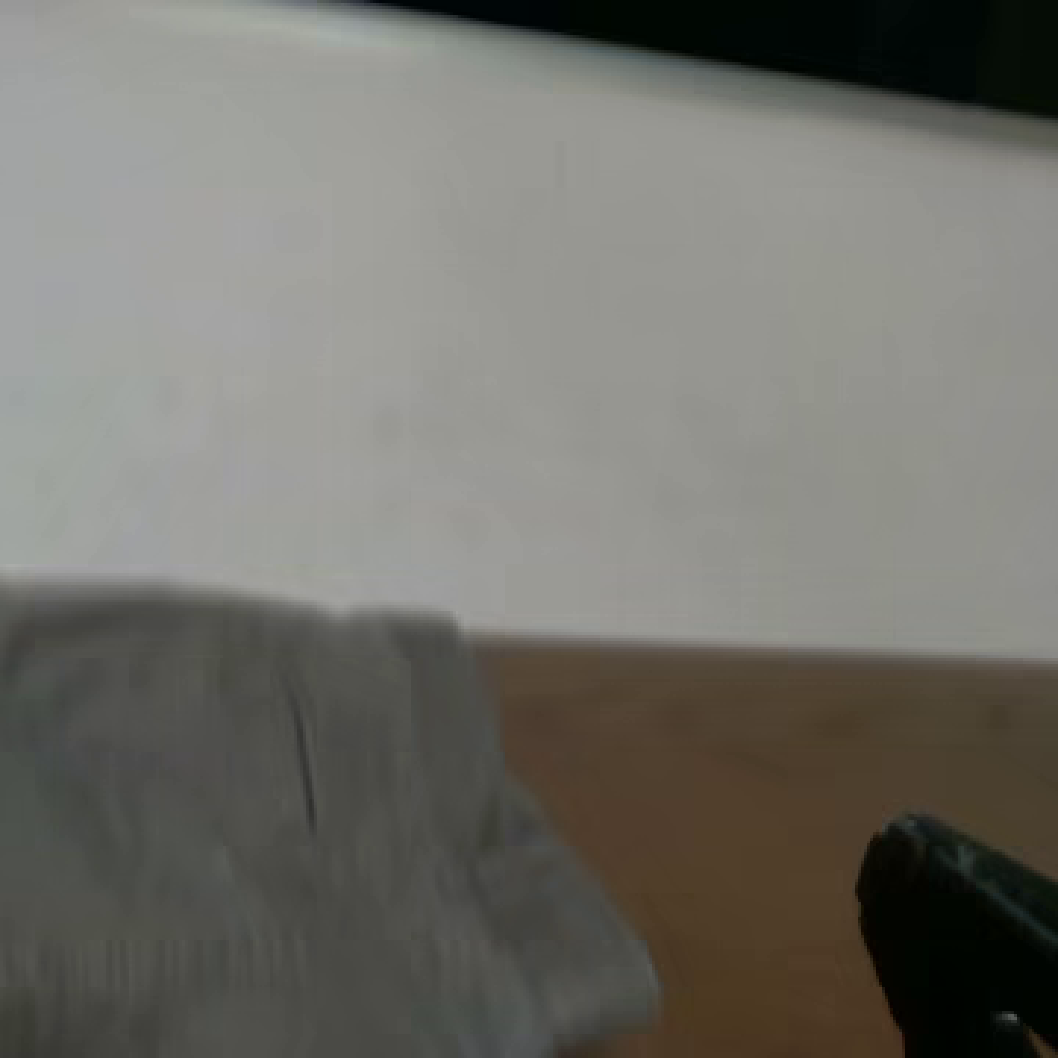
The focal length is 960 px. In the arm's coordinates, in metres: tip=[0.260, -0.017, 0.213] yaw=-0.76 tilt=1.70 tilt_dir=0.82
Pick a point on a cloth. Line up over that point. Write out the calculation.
Cloth: at (277, 877)
Spot straight below the gripper: below the image
Error right in the image ≈ -0.022 m
Error up in the image ≈ 0.163 m
Image right, in the arm's axes = (cos(yaw), sin(yaw)) = (cos(-0.76), sin(-0.76)) = (0.725, -0.689)
Image up, in the arm's axes = (-sin(yaw), cos(yaw)) = (0.689, 0.725)
Move = error right * image right + error up * image up = -0.022 * (0.725, -0.689) + 0.163 * (0.689, 0.725) = (0.096, 0.133) m
Goal = tip + move = (0.260, -0.017) + (0.096, 0.133) = (0.356, 0.116) m
Distance to move = sqrt(0.096^2 + 0.133^2) = 0.164 m
Lined up before moving (within 0.02 m)? 0.164 >= 0.02, so no
